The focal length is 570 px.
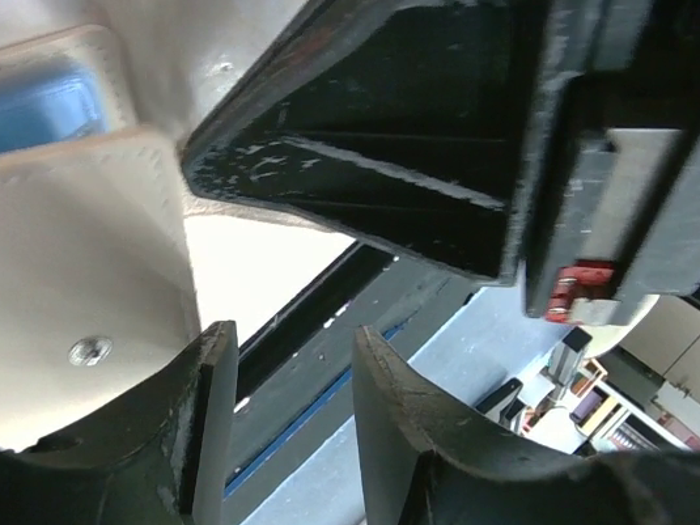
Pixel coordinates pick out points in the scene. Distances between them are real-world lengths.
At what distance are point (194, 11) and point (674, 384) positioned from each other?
4.825 meters

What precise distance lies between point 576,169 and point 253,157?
6.9cm

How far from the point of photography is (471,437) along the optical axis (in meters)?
0.079

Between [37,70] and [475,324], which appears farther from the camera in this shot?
[475,324]

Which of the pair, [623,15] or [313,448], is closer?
[623,15]

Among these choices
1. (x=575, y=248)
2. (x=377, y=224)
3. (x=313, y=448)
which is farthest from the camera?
(x=313, y=448)

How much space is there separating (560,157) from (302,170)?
2.23 inches

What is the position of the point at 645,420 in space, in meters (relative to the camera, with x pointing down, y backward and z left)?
(0.976, -3.655, -1.806)

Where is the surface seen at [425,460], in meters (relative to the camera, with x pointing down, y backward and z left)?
(0.023, -0.068, -0.009)

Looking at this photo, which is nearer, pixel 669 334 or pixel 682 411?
pixel 682 411

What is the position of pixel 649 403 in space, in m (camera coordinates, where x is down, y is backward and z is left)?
(0.985, -4.135, -2.068)

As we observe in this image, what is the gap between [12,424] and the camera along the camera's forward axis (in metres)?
0.128

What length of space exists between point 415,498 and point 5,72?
10.7 cm

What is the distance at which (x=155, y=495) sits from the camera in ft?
0.209

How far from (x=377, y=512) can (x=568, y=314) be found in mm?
50

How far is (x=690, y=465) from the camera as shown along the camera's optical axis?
3.5cm

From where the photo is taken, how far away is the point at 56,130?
10.7 centimetres

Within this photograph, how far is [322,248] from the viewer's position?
229 millimetres

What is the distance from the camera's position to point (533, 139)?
8.7 cm

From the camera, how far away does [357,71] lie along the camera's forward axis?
3.97 inches

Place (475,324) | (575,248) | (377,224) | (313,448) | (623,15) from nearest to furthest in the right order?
(623,15) → (575,248) → (377,224) → (313,448) → (475,324)

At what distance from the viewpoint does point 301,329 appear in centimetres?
26.5
